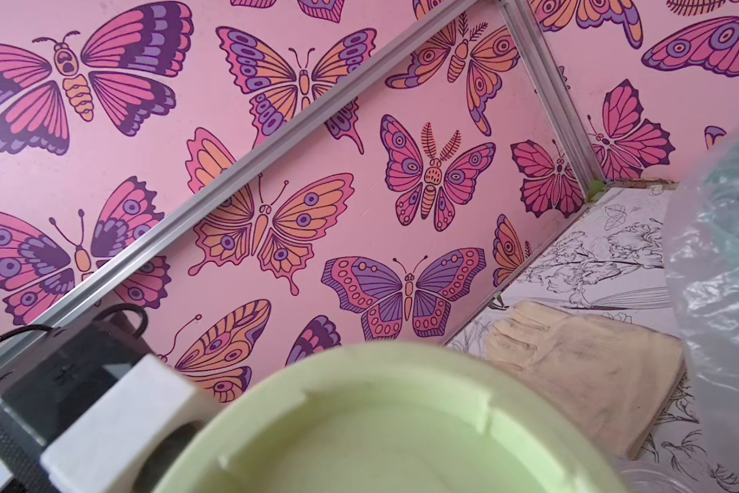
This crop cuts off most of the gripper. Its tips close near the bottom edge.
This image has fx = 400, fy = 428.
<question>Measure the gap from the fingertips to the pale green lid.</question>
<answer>about 3.4 cm</answer>
